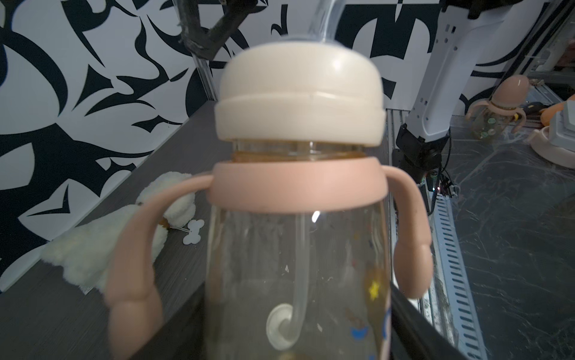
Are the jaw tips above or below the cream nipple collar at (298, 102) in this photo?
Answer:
In the photo, the jaw tips are below the cream nipple collar at (298, 102).
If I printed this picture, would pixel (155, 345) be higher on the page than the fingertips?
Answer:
No.
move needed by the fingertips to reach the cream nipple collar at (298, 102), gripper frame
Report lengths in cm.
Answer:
The fingertips need to go 0.1 centimeters to the right, 8.0 centimeters up and 1.3 centimeters back.
